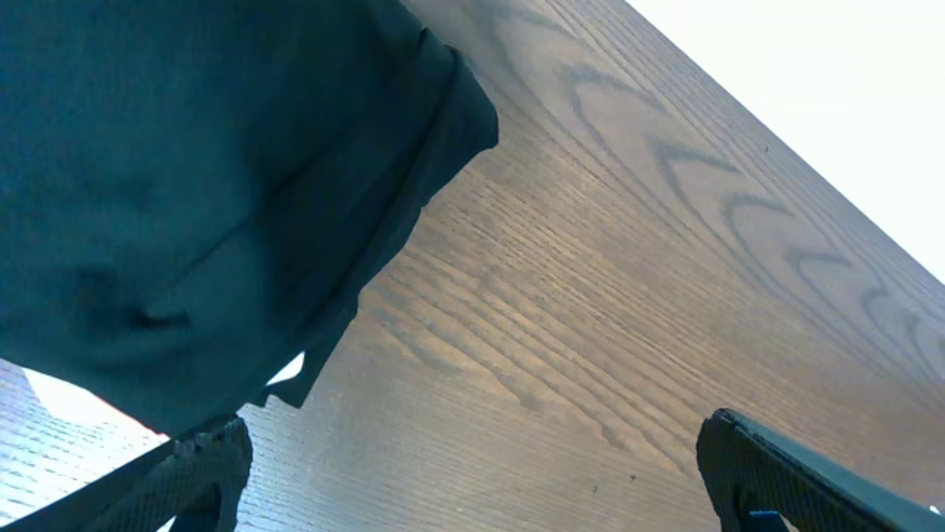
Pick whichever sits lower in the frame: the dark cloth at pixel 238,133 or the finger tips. the finger tips
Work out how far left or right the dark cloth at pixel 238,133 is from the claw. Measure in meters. 0.10 meters left
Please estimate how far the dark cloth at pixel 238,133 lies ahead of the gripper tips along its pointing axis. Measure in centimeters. 13 centimeters
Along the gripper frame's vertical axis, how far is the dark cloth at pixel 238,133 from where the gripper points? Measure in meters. 0.04 meters up
